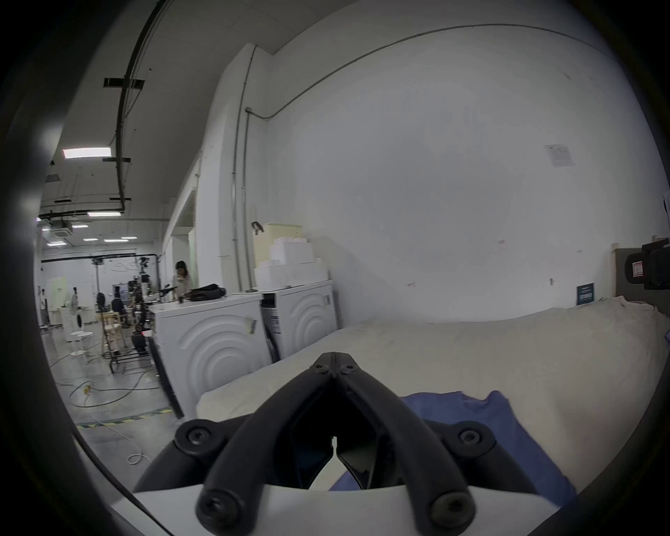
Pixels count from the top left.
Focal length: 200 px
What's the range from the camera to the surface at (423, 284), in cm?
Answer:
roughly 125.0 centimetres
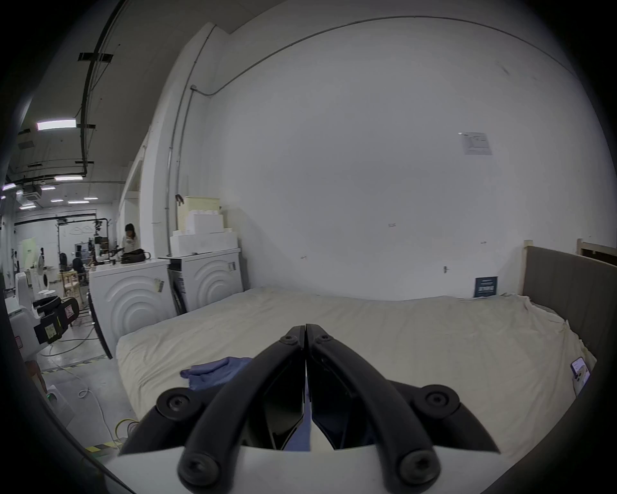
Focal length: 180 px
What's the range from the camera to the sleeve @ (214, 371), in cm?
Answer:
roughly 46.1 centimetres
